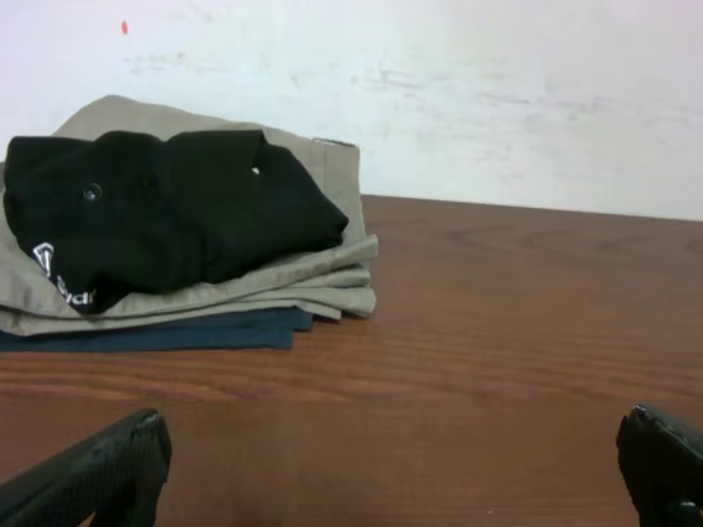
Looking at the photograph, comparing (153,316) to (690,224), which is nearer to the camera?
(153,316)

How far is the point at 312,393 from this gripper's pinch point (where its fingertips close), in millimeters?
241

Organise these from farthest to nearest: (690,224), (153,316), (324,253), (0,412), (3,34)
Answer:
(690,224)
(3,34)
(324,253)
(153,316)
(0,412)

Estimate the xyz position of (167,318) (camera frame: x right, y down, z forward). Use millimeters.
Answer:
(-129, 39, 349)

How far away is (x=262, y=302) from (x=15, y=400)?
15.9cm

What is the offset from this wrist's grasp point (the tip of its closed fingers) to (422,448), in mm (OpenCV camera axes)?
(37, 82, 199)

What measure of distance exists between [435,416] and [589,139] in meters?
0.449

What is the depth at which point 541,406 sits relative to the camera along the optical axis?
331 mm

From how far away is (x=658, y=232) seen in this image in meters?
0.609

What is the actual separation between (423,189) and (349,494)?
42.8 cm

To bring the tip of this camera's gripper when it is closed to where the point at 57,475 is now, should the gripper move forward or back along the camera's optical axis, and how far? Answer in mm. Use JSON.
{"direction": "back", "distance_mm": 25}

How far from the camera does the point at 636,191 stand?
0.622m

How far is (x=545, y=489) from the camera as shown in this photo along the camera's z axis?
27.4 cm

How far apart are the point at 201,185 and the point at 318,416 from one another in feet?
0.626

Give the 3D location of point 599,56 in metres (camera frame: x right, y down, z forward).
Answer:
(0.292, -0.244, 0.531)

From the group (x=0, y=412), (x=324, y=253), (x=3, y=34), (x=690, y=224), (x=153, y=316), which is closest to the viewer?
(x=0, y=412)

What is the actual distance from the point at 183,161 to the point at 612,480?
37.7 centimetres

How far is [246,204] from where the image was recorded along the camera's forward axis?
1.201ft

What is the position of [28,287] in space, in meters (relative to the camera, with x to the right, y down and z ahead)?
(-0.204, 0.015, 0.320)

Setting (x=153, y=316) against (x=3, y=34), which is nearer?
(x=153, y=316)

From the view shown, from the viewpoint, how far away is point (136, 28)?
51.4cm

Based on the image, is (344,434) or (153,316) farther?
(153,316)

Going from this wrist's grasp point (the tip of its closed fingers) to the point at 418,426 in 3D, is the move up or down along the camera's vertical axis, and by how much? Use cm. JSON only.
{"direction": "down", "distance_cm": 7.3}

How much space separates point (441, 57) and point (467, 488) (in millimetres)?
449

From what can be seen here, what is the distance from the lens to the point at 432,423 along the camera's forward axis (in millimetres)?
311

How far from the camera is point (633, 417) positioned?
0.087 m

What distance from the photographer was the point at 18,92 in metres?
0.547
